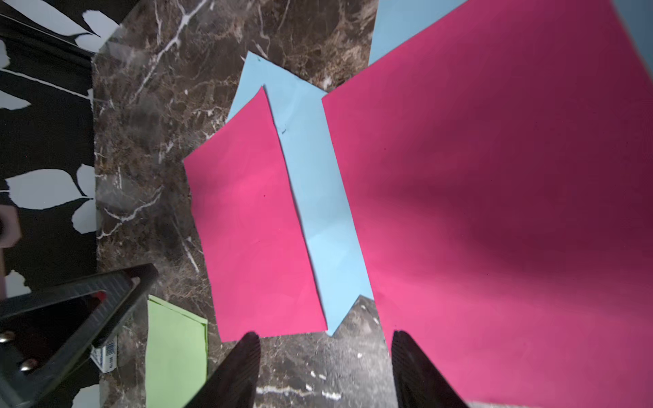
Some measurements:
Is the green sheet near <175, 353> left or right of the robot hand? Left.
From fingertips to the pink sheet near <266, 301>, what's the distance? 13.7 centimeters.
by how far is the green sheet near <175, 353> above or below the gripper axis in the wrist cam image 20.5 centimeters down.
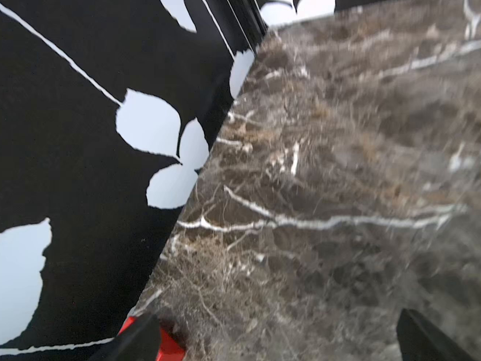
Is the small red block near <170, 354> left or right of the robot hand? Left.
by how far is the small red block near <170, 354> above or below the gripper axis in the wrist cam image 13.3 centimeters down.
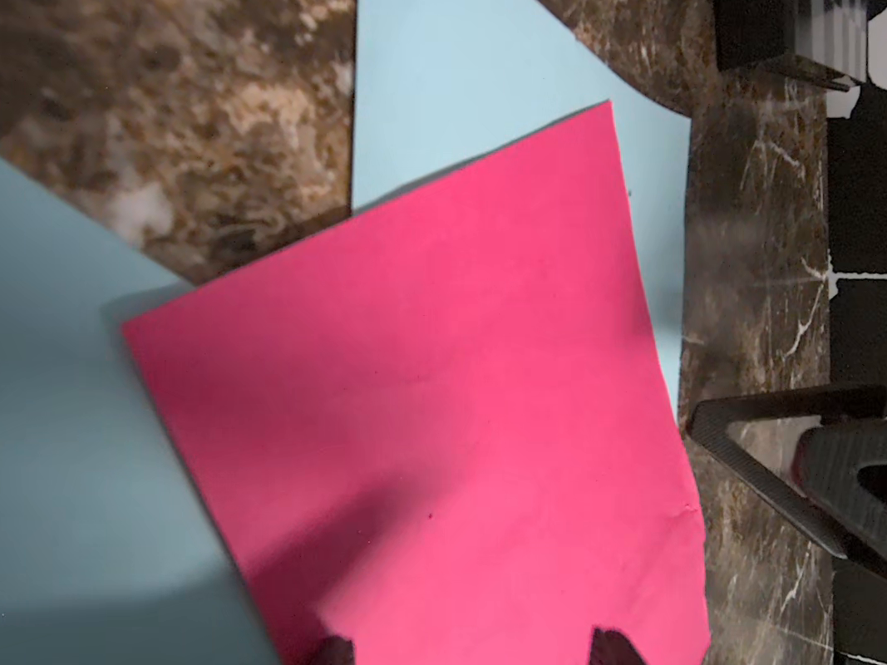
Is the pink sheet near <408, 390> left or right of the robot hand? Left.
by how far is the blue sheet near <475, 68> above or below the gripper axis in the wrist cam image 8.2 centimeters up.
